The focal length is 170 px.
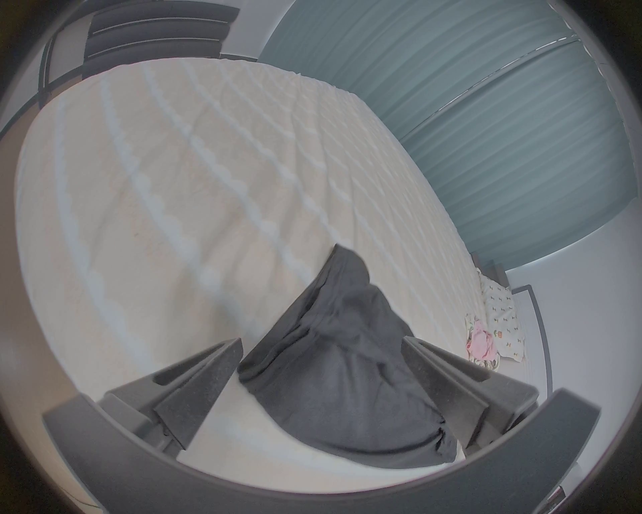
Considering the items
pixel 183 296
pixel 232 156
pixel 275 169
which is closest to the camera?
pixel 183 296

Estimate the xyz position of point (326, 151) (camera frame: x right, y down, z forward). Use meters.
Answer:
(0.012, -0.202, 0.305)

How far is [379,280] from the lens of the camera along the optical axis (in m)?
0.259

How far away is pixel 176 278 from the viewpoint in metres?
0.108

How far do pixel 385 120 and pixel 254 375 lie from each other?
164.1cm

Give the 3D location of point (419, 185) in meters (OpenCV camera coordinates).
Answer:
(0.479, -0.342, 0.730)

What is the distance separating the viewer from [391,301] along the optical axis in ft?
0.850

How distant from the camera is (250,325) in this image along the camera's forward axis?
132 mm

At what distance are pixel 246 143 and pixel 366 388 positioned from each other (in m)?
0.335

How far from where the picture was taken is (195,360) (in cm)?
6.1

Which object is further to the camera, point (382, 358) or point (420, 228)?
point (420, 228)

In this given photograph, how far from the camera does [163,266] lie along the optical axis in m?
0.105

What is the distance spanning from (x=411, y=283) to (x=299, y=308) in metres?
0.255

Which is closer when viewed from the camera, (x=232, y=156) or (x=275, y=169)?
(x=232, y=156)

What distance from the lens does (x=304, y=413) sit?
0.120 m

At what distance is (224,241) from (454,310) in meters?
0.625

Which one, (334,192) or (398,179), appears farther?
(398,179)

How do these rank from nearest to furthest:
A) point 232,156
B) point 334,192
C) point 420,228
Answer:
point 232,156 → point 334,192 → point 420,228

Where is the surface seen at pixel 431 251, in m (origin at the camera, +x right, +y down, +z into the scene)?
(0.337, -0.017, 0.470)

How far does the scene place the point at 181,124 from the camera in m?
0.146

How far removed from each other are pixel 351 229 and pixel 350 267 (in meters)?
0.069

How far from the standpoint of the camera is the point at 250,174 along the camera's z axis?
18.3 centimetres

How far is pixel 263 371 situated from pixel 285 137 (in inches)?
12.33
